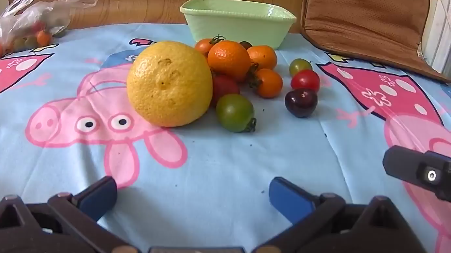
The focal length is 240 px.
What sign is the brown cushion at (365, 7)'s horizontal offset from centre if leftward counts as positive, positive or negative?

negative

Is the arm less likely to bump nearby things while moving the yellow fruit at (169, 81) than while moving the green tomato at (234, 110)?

no

